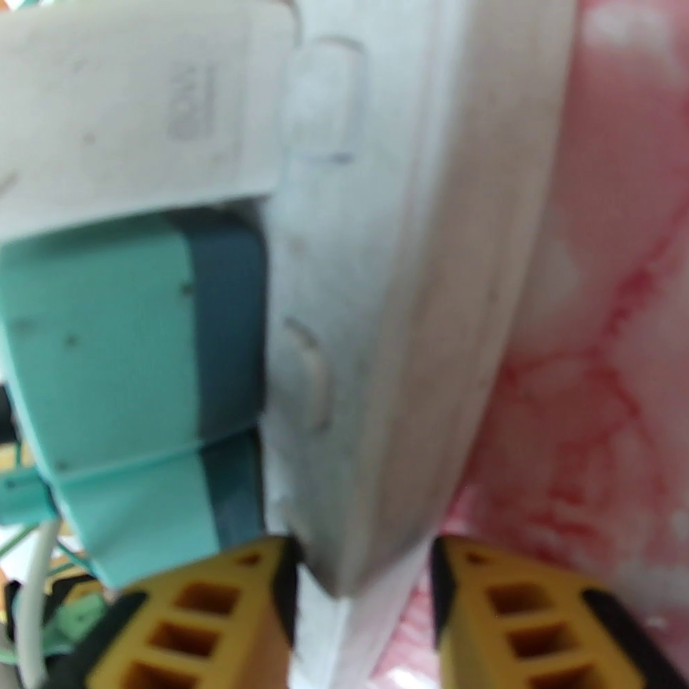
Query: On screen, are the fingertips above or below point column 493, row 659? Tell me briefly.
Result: The fingertips appear above point column 493, row 659 in the photo.
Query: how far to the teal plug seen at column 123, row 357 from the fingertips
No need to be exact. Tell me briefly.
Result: That's about 7 centimeters.
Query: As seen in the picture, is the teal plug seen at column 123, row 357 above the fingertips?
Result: Yes.
